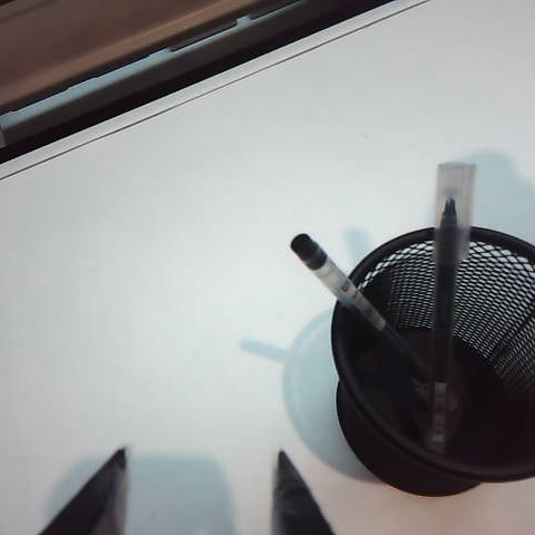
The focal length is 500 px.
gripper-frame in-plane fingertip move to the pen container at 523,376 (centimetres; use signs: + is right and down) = [12.6, 6.8]
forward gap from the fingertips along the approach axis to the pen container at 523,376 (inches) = 4.2
